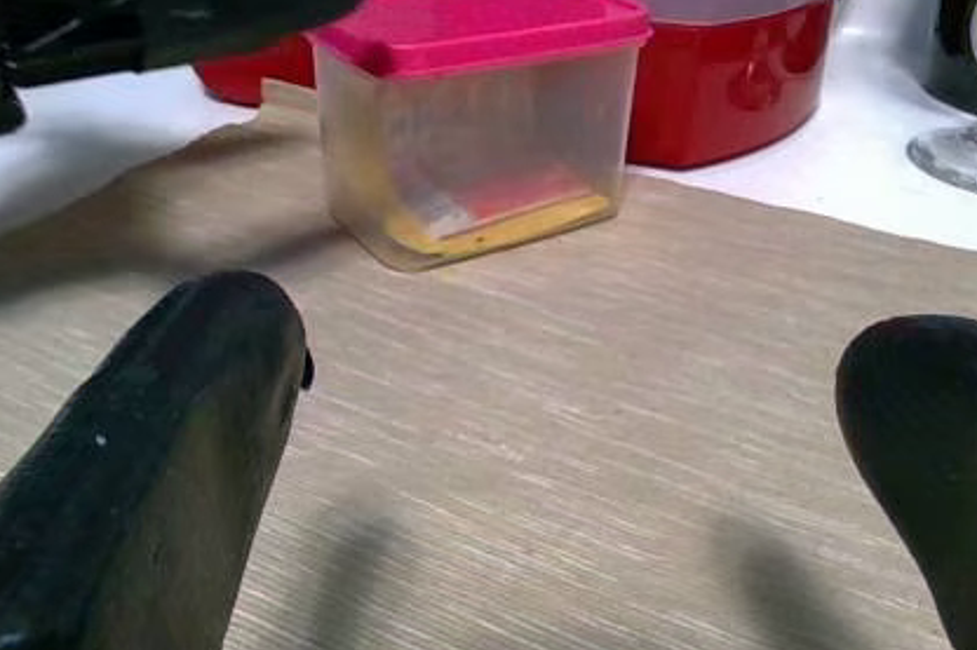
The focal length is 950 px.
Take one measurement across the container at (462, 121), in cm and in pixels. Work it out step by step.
Physical span ≈ 9.0 cm
Endpoints: (324, 135), (627, 105)
Span in pixels = sqrt((627 - 324)^2 + (135 - 105)^2) = 304 px
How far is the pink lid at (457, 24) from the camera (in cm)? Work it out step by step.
Physical span ≈ 9.5 cm
Endpoints: (318, 39), (641, 6)
Span in pixels = sqrt((641 - 318)^2 + (39 - 6)^2) = 325 px
Depth = focal length * physical span / span in pixels = 950 * 9.5 / 325 = 27.8 cm
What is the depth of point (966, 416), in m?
0.082
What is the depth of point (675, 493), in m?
0.191
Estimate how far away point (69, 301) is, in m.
0.246
